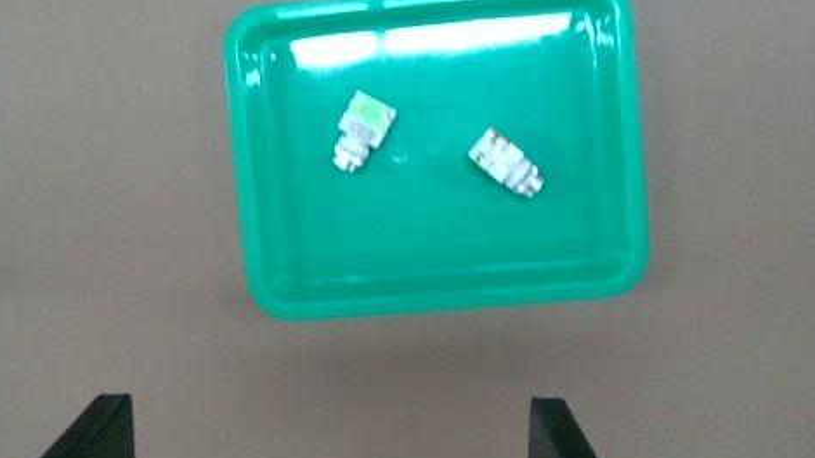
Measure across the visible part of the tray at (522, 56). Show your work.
Physical size ≈ 32.9 cm
Edge pixels: (234, 163), (639, 129)
Size in the image = √((639 - 234)² + (163 - 129)²) = 406 px
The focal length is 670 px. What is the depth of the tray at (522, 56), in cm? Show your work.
Depth = focal length × physical size / size in the image = 670 × 32.9 / 406 = 54.3 cm
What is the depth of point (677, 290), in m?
0.58
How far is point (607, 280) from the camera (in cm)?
55.2
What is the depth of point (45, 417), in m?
0.63
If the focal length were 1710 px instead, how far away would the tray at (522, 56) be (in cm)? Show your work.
Depth = focal length × physical size / size in the image = 1710 × 32.9 / 406 = 138.6 cm
